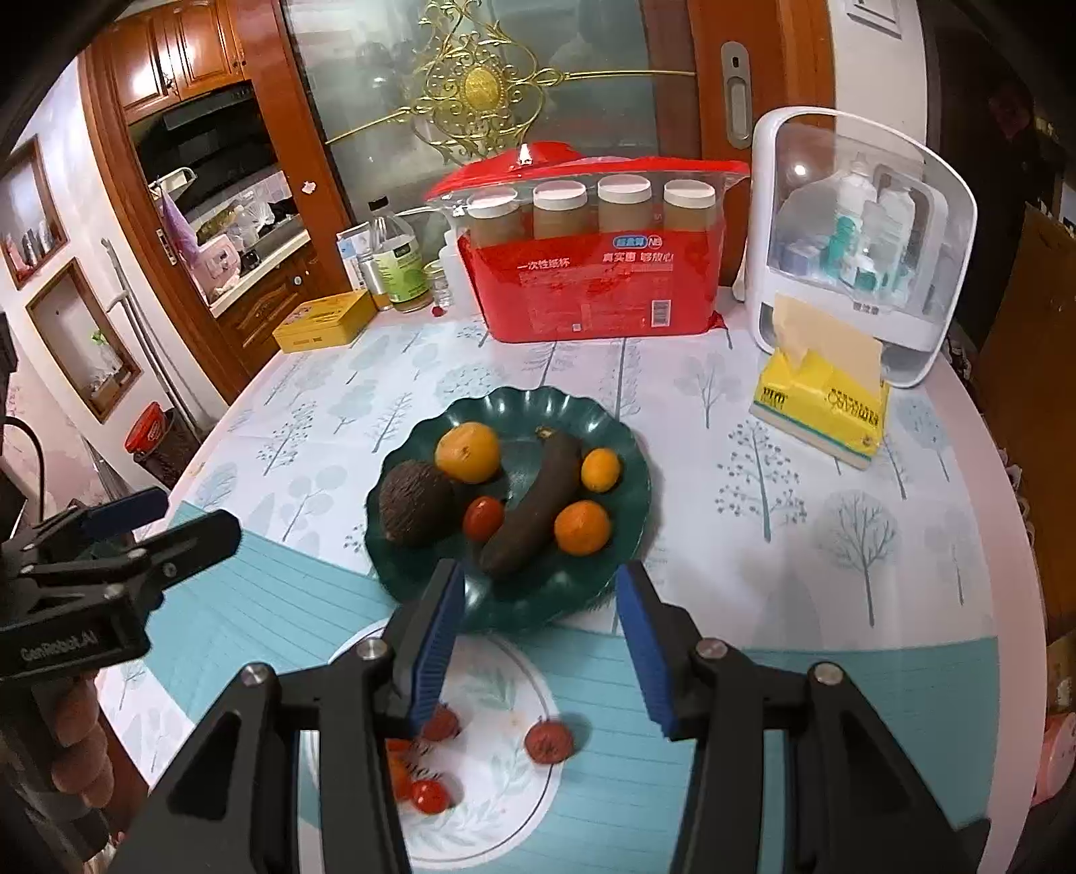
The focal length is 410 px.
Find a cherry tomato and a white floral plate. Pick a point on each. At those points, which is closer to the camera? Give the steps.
Cherry tomato: pixel (483, 518), depth ≈ 30.7 cm
White floral plate: pixel (497, 792), depth ≈ 20.6 cm
Depths: 20.6 < 30.7
Answer: white floral plate
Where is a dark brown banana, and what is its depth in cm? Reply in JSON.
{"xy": [534, 507], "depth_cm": 30.2}
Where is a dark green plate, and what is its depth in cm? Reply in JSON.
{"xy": [403, 577], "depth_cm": 30.3}
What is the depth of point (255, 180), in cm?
137.3
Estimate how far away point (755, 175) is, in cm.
29.8
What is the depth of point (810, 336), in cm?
31.0
